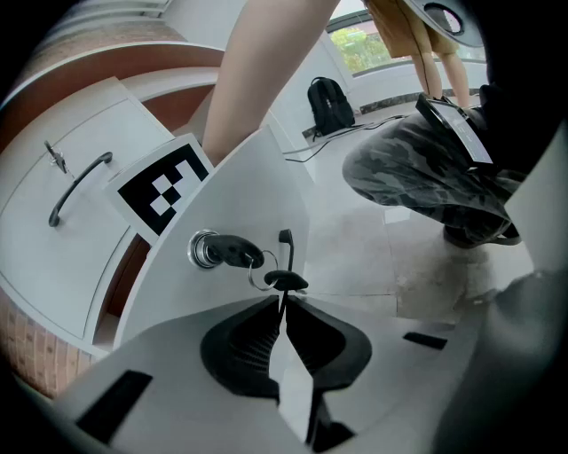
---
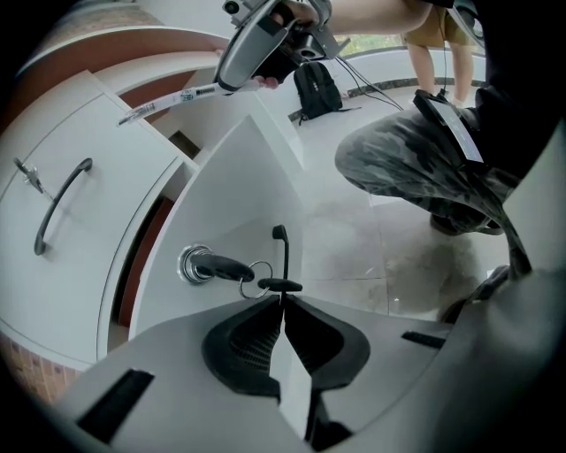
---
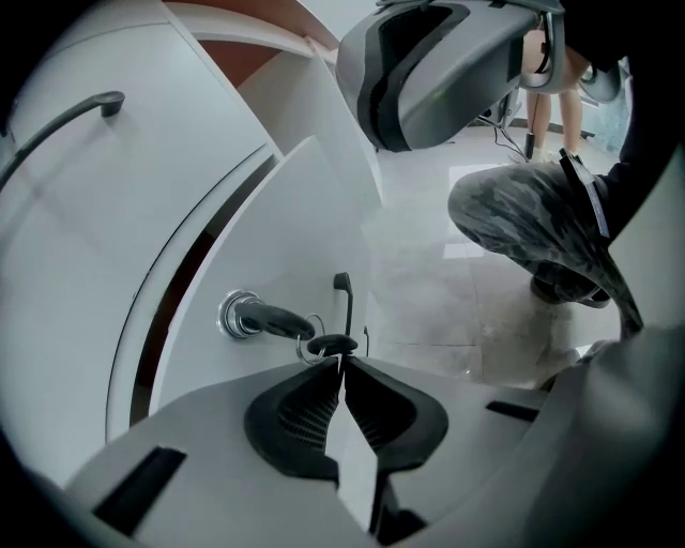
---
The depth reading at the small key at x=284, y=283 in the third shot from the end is 10.4 centimetres.
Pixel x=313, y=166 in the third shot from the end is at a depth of 87.3 centimetres.
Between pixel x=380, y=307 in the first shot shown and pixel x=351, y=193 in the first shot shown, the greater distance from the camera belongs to pixel x=351, y=193 in the first shot shown.
